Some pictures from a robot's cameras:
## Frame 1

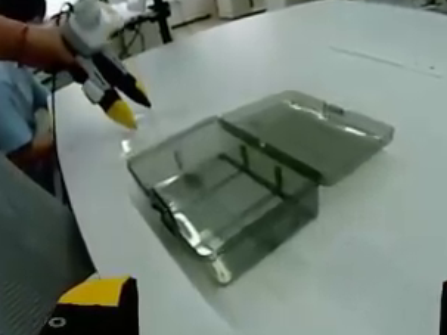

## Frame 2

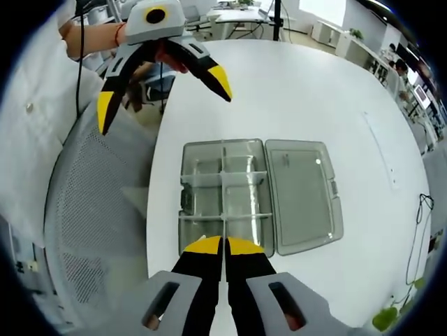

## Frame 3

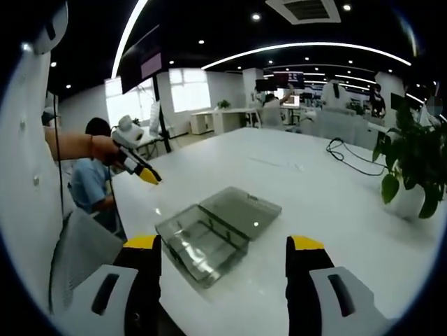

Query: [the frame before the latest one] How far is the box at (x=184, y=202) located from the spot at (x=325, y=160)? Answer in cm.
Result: 23 centimeters
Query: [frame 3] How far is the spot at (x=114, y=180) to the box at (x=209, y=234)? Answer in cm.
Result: 64 centimeters
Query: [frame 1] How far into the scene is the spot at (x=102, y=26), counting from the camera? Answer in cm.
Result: 37 centimeters
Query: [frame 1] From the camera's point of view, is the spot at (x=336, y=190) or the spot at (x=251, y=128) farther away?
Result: the spot at (x=251, y=128)
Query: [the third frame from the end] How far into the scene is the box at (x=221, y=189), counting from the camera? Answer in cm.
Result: 32 centimeters
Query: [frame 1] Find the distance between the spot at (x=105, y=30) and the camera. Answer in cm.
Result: 38 centimeters
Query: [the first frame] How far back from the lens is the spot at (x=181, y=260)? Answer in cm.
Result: 26 centimeters
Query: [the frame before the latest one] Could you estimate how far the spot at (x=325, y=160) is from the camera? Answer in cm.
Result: 20 centimeters
